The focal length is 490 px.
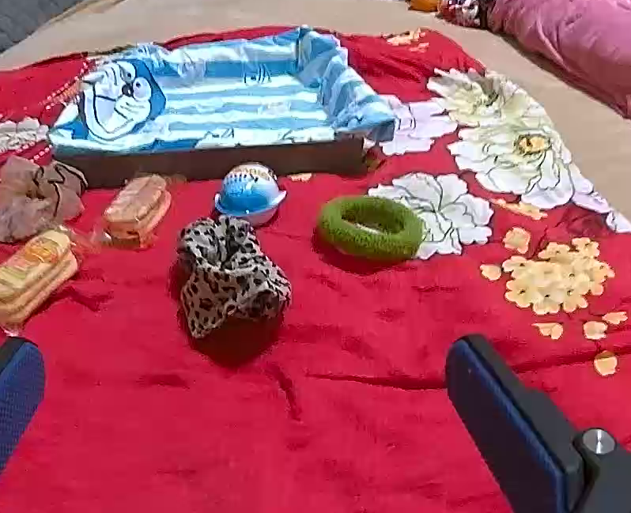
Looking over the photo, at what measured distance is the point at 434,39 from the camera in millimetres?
682

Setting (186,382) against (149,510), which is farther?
(186,382)

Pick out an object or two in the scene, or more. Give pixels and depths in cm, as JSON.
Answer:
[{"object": "tray", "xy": [221, 105], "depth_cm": 54.8}, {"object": "leopard scrunchie", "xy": [231, 274], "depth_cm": 25.3}]

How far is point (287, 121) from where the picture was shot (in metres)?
0.52

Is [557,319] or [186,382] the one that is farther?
[557,319]

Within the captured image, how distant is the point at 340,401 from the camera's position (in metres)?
0.25

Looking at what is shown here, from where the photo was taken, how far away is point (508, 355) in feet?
0.89

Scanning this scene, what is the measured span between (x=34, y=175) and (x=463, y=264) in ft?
1.16

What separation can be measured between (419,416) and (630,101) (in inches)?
22.62

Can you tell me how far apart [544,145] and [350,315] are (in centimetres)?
28.3

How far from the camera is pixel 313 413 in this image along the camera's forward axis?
0.25 meters

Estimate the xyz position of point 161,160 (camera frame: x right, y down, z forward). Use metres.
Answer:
(-0.139, -0.087, 0.420)

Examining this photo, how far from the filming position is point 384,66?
23.39 inches

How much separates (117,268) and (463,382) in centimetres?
28.6

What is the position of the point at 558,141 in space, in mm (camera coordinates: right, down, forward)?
(254, -110, 447)

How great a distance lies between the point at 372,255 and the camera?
0.33 meters

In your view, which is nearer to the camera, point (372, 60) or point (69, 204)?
point (69, 204)

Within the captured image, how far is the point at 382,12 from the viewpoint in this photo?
934 mm
